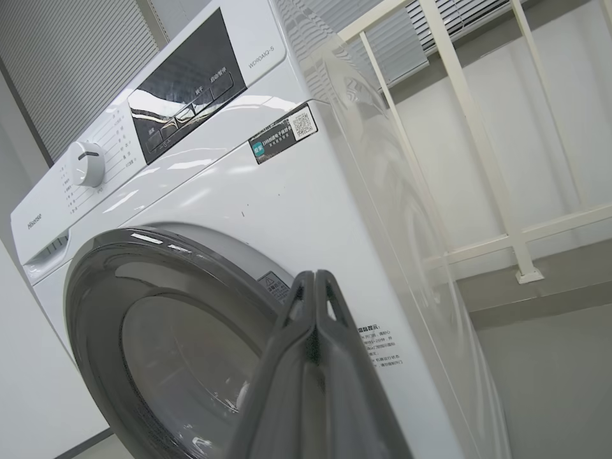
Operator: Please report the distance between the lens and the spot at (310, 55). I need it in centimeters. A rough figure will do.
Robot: 26 cm
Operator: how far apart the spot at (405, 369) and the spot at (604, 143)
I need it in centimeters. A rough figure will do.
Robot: 105 cm
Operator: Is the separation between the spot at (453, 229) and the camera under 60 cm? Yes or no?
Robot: no
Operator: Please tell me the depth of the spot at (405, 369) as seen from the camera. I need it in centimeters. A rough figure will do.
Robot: 24 cm
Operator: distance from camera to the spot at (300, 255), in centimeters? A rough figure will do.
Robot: 27 cm
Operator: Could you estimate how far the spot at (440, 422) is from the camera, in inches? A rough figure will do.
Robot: 10 in
